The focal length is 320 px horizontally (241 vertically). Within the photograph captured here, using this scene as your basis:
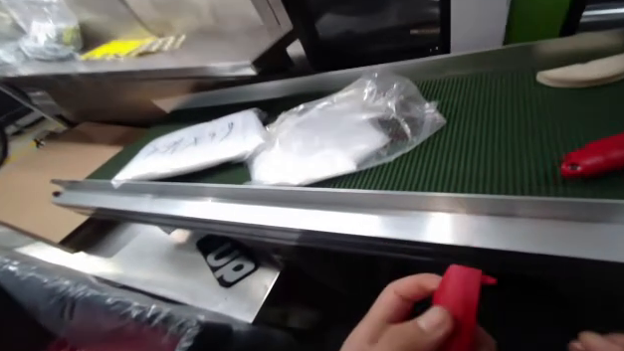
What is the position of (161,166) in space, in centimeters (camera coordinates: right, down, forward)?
(-22.0, -1.9, 51.4)

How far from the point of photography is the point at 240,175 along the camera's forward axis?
468mm

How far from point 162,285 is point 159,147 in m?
0.37

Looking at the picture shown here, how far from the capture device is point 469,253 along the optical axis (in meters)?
0.27

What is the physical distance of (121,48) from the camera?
0.67m

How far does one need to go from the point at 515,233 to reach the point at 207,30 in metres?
0.67

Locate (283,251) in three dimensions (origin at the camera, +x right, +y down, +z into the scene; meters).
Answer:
(-0.037, 0.147, 0.483)

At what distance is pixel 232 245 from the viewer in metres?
0.69

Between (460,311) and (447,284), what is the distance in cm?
1.8

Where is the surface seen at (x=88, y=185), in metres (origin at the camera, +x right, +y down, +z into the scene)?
(-0.402, 0.023, 0.653)

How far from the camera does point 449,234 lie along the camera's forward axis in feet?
0.86

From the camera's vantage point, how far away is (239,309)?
1.936ft

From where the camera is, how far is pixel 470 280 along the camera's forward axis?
0.16m

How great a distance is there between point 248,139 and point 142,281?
48.8cm

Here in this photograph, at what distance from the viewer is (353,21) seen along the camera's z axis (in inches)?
30.97

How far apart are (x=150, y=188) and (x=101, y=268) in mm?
442

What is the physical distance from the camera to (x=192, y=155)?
1.694ft
